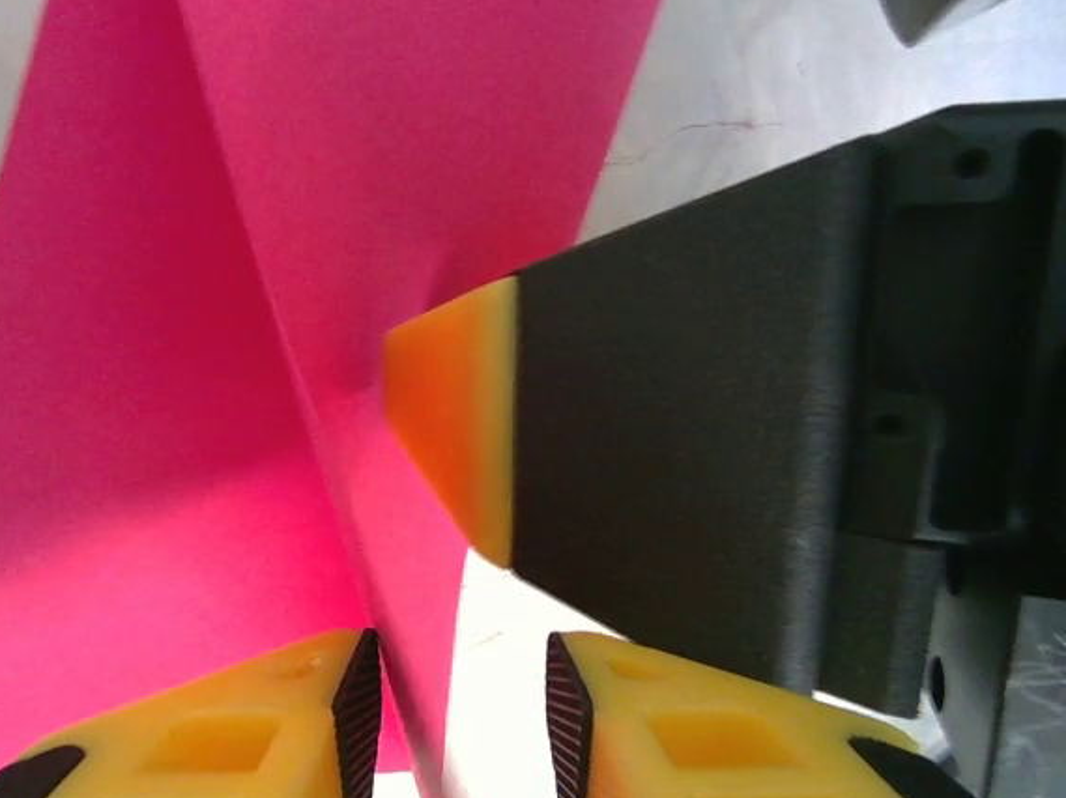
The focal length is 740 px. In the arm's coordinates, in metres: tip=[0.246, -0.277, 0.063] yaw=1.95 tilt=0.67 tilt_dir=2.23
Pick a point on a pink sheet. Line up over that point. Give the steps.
Pink sheet: at (165, 486)
Spot straight below the gripper: (307, 540)
Gap right in the image ≈ -0.022 m
Gap up in the image ≈ 0.015 m
Image right, in the arm's axes = (cos(yaw), sin(yaw)) = (cos(1.95), sin(1.95)) = (-0.370, 0.929)
Image up, in the arm's axes = (-sin(yaw), cos(yaw)) = (-0.929, -0.370)
Move = gap right · image right + gap up · image up = -0.022 · (-0.370, 0.929) + 0.015 · (-0.929, -0.370) = (-0.006, -0.026) m
Target = tip + move = (0.246, -0.277) + (-0.006, -0.026) = (0.240, -0.303) m
Length of the move = √((-0.006)² + (-0.026)²) = 0.027 m
Lined up before moving (within 0.02 m)? 0.027 ≥ 0.02, so no
